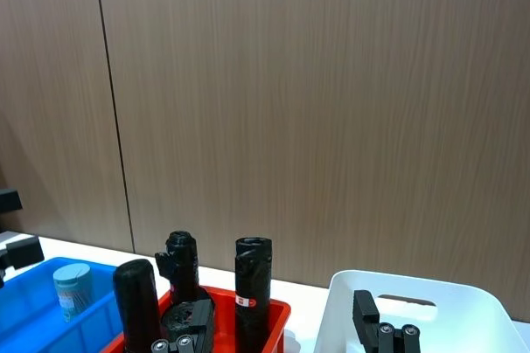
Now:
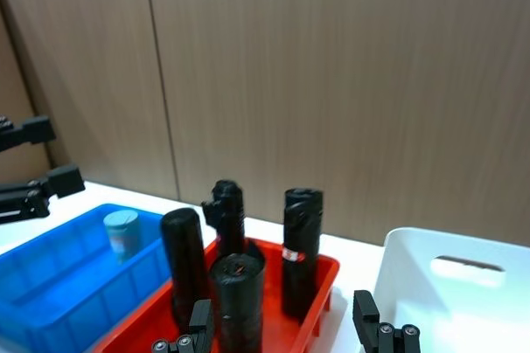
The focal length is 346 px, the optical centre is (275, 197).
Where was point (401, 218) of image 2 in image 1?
[348, 262]
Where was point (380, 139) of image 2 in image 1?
[324, 189]
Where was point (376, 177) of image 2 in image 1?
[323, 224]
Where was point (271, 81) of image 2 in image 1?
[223, 138]
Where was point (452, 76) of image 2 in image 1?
[380, 135]
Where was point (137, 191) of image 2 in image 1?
[90, 244]
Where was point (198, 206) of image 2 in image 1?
[151, 257]
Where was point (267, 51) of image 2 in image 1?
[219, 111]
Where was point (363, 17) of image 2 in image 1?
[302, 84]
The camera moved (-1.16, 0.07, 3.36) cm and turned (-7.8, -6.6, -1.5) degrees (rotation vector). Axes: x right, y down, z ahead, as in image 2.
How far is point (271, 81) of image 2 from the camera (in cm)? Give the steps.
In image 1: (223, 138)
Lens distortion: small
Corrected for the turn = (223, 138) rotated by (7.8, 6.6, 1.5) degrees = (264, 88)
Shift in x = 264 - 271 = -7 px, too small to triangulate
Depth ≈ 55.8 cm
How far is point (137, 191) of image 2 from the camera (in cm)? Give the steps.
In image 1: (90, 244)
Lens distortion: small
Corrected for the turn = (90, 244) rotated by (7.8, 6.6, 1.5) degrees = (139, 191)
Shift in x = 139 - 137 = 2 px, too small to triangulate
Depth ≈ 79.8 cm
